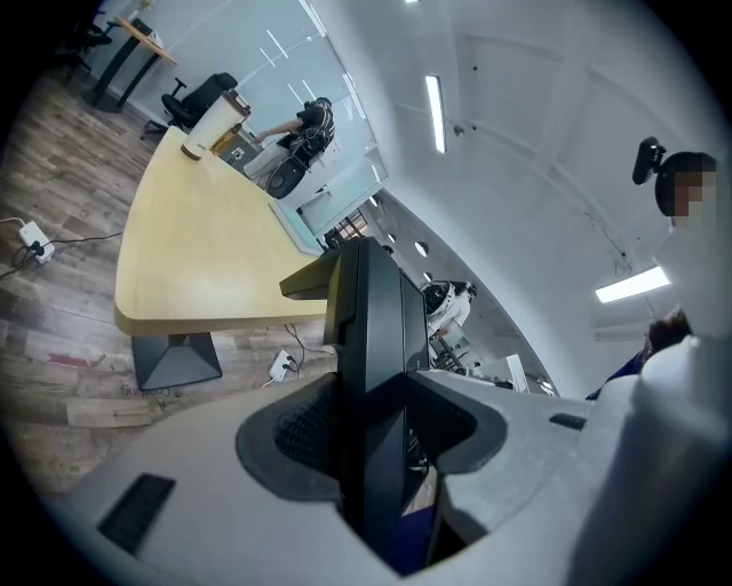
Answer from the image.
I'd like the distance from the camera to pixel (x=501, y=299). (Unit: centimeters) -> 269.5 cm
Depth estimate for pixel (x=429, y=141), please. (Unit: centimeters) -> 284.2 cm
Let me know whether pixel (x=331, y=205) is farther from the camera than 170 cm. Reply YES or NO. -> YES
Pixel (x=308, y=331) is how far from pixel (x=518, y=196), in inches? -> 150.1 in
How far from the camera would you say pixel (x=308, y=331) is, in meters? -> 1.558 m
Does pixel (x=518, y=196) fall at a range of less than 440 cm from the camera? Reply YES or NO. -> YES
